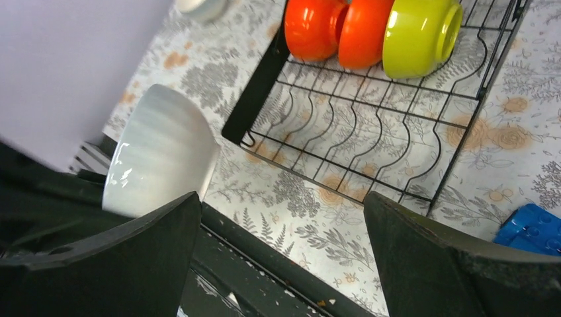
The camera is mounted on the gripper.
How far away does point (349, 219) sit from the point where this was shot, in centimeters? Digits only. 36.3
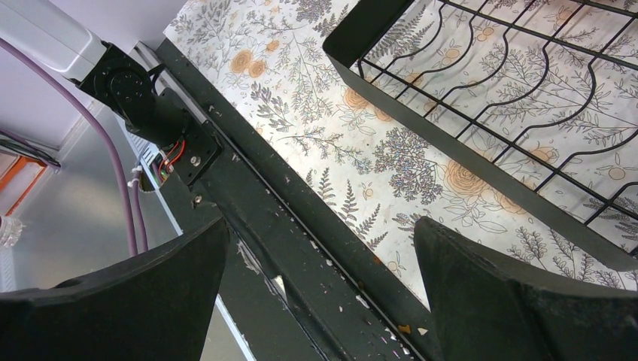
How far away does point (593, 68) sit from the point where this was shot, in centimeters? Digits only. 26.0
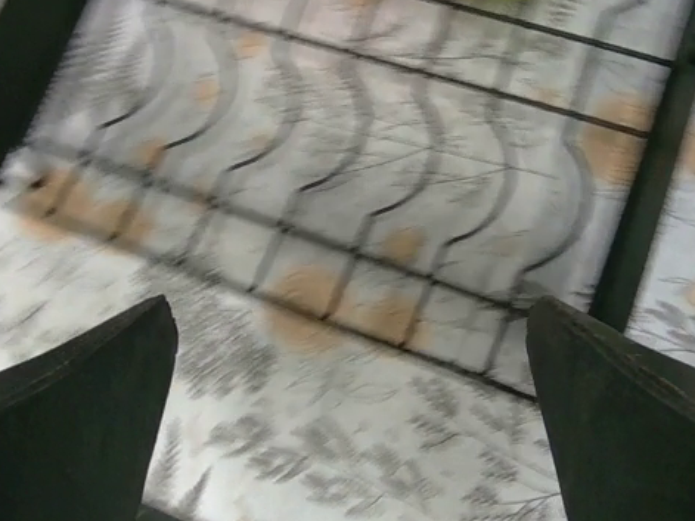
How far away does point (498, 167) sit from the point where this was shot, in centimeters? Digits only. 30.4
